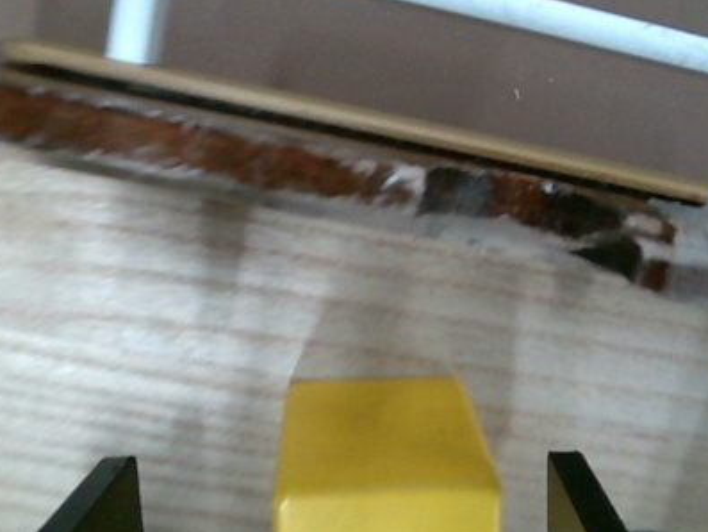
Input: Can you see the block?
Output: yep
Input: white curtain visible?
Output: nope
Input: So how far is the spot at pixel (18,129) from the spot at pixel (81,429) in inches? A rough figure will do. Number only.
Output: 5
